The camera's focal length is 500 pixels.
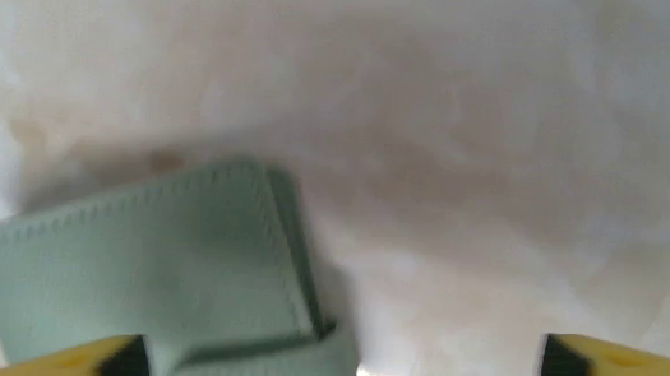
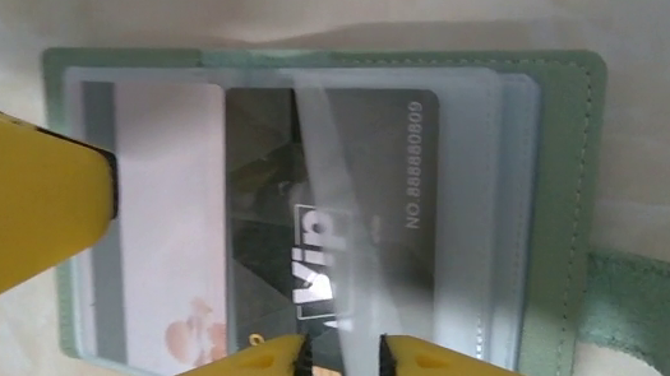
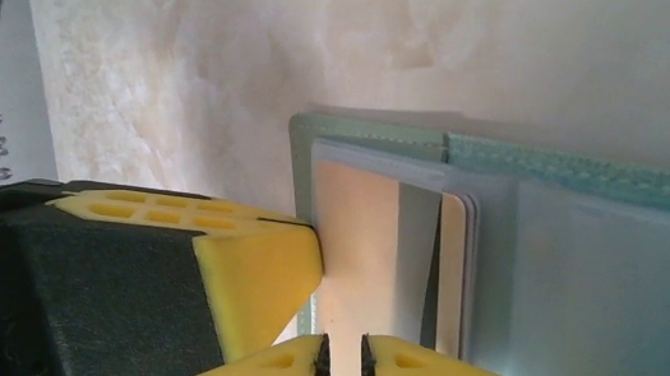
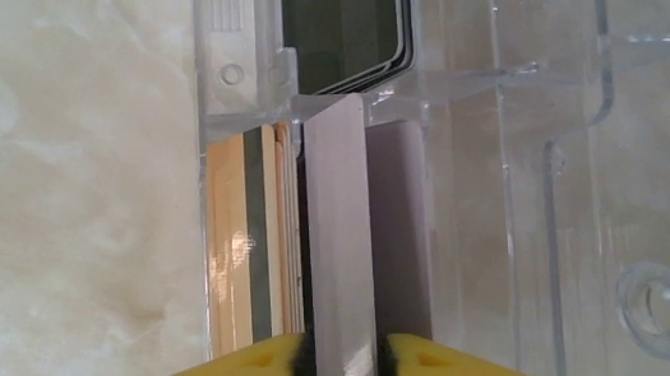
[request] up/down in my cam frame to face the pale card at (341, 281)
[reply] up
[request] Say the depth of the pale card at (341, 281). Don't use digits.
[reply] nine centimetres
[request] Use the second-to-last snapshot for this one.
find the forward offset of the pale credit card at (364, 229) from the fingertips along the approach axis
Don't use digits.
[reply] four centimetres
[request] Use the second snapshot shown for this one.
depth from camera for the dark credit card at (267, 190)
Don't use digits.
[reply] twelve centimetres
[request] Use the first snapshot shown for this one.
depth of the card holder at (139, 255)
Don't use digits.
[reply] twelve centimetres
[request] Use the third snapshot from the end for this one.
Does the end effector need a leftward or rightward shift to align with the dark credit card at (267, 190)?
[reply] left
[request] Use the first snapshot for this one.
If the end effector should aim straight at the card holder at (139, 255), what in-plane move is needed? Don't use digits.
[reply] left five centimetres, up zero centimetres
